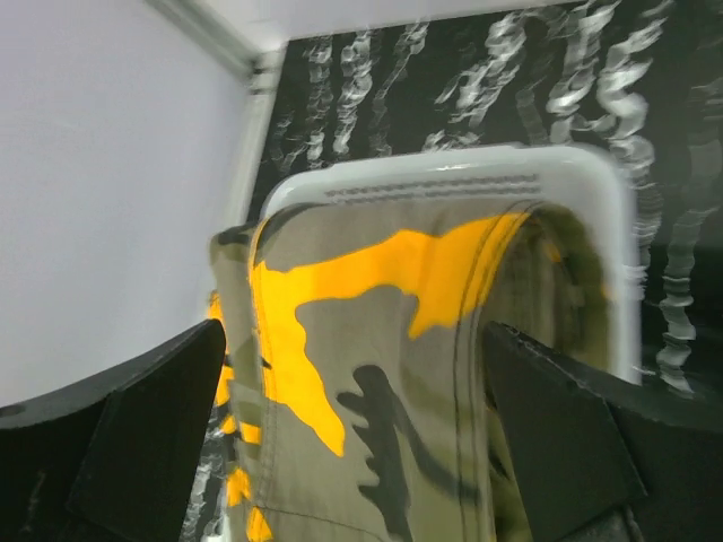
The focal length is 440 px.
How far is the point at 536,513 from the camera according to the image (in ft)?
0.352

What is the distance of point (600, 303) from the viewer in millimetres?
247

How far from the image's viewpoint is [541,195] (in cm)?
30.0

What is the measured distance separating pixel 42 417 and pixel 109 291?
475 millimetres

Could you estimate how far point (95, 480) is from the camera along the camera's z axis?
7.4 cm

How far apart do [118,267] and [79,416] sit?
47.7 cm

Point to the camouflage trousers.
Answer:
[373, 340]

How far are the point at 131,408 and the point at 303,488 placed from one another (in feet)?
0.693

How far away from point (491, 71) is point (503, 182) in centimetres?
17.7

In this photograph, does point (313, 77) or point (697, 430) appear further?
point (313, 77)

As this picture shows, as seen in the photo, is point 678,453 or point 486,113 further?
point 486,113

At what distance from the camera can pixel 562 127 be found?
0.379m

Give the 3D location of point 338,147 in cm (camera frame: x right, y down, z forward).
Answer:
(-2.7, -13.9, 48.0)

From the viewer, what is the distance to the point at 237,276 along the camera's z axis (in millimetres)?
300

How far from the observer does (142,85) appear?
18.99 inches

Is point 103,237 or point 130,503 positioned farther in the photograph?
point 103,237

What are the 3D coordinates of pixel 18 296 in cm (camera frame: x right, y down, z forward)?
(-32.1, 2.0, 40.6)

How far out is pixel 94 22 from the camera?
428 mm
